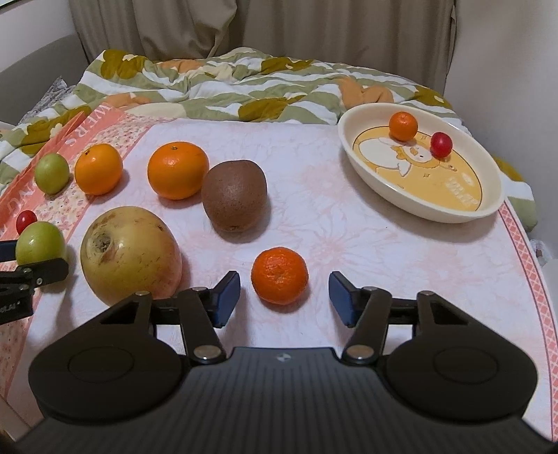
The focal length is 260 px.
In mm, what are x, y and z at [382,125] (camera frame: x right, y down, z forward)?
(130, -115, 306)

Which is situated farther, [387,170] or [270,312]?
[387,170]

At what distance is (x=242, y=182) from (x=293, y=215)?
5.3 centimetres

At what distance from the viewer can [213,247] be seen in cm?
19.5

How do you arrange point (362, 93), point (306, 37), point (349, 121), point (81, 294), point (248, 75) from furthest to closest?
point (306, 37)
point (248, 75)
point (362, 93)
point (349, 121)
point (81, 294)

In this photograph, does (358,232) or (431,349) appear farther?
(358,232)

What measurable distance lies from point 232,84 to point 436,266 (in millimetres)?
897

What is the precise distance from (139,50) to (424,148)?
60.53 inches

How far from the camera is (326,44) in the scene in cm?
114.0

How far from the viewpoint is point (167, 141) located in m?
0.298

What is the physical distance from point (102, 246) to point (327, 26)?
1.386 metres

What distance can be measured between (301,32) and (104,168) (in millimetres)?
1297

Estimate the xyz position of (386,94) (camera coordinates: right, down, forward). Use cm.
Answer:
(36.2, -41.6, 78.6)

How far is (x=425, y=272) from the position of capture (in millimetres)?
179

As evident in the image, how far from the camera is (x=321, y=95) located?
708mm

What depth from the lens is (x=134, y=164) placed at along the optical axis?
267 mm

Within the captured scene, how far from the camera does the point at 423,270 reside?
0.590 feet

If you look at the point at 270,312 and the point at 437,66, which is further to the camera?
the point at 437,66

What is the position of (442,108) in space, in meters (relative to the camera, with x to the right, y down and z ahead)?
(0.602, -0.401, 0.791)

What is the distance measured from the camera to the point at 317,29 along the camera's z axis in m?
1.080

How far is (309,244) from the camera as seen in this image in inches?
7.77

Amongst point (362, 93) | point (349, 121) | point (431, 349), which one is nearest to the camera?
point (431, 349)

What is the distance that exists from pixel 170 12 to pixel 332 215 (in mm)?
1387
